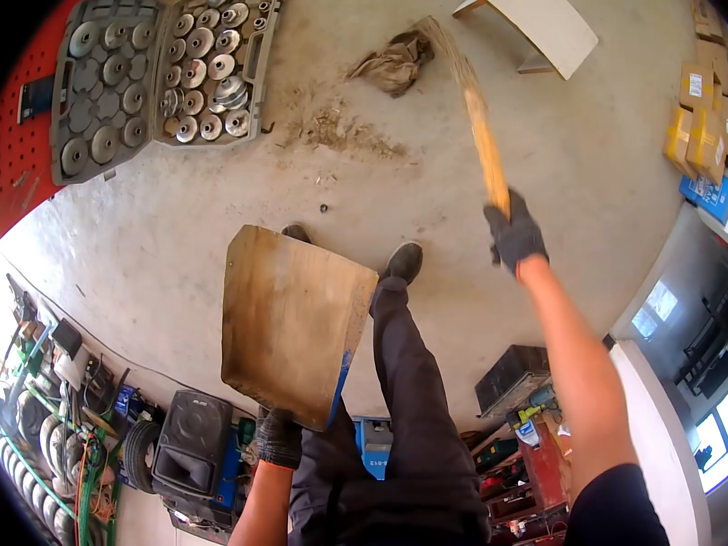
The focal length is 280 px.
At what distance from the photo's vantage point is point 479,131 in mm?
397

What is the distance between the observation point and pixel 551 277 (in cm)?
31.5

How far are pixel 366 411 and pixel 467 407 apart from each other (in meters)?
0.654

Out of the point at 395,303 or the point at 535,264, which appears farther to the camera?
the point at 395,303

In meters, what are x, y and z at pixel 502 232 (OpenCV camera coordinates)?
(0.196, -0.058, 0.360)

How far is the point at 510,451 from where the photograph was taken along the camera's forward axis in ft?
5.001

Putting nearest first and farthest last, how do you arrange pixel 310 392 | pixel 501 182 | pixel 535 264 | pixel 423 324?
pixel 535 264
pixel 501 182
pixel 310 392
pixel 423 324

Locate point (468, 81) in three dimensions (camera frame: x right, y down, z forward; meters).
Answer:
(0.174, -0.336, 0.377)

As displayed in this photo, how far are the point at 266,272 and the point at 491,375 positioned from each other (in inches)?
48.87

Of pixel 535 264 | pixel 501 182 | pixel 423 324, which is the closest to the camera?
pixel 535 264

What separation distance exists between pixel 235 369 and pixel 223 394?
1212mm

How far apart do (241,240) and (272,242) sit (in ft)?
0.175

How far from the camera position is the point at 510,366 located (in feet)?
3.675

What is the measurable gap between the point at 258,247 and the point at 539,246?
43.6cm

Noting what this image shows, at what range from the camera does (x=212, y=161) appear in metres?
0.687

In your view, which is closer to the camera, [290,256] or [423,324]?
[290,256]

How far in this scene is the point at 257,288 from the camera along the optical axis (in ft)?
1.505

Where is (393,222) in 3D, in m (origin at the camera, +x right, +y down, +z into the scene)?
(0.087, -0.148, 0.817)

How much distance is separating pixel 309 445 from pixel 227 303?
0.318 meters

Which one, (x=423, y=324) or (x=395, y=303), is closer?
(x=395, y=303)

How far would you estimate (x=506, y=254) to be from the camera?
14.08 inches

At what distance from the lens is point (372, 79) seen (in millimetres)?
572

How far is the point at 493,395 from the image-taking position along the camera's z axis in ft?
3.833
